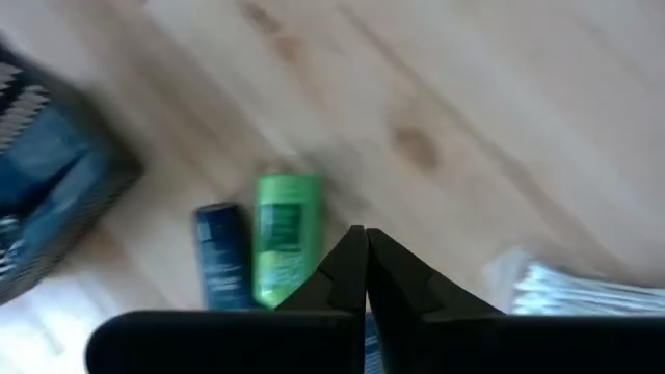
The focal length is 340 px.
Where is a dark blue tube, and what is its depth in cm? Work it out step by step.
Location: (219, 269)
Endpoints: (198, 262), (250, 254)
Apparent size = √((250 - 198)² + (262 - 254)²) = 53 px
True size ≈ 3.1 cm
Distance from the camera = focal length × true size / apparent size = 340 × 3.1 / 53 = 19.9 cm
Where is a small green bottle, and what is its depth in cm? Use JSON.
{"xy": [285, 238], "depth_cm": 19.7}
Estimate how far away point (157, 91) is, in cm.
23.2
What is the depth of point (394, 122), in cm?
20.6
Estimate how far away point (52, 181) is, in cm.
23.1
